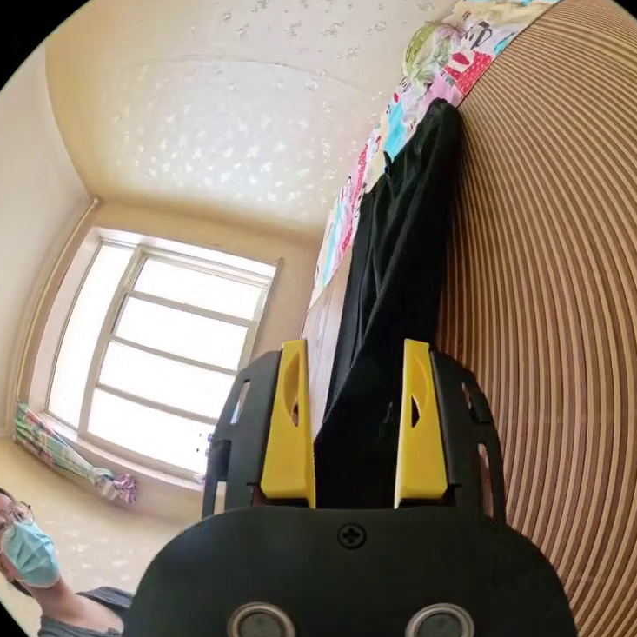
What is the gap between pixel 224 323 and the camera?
87.64 inches

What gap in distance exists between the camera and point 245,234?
229.3 centimetres

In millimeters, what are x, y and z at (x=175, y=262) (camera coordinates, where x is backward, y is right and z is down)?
(-2332, -1489, -604)

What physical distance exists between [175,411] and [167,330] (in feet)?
2.43

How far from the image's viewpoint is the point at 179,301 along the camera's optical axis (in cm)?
221.8

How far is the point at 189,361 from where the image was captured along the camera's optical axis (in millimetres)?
2027

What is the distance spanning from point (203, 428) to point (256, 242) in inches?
68.33

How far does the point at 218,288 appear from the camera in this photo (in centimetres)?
235.5

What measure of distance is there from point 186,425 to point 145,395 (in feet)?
1.58

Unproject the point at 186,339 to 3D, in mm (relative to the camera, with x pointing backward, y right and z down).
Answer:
(-2106, -1227, 161)

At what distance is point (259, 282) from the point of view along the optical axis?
7.910 feet

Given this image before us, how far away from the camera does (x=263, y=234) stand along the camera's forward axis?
232.7cm

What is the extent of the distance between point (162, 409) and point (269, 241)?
5.957 ft

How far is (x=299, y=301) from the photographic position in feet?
7.12

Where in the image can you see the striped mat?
[612, 314]
